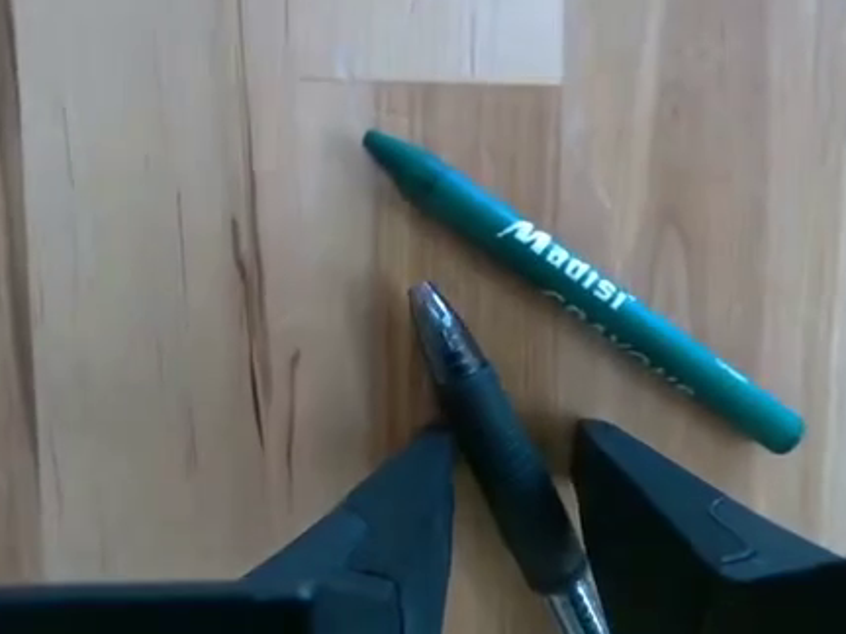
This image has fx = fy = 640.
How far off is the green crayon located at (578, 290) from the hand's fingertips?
I'd put it at 3.2 cm.
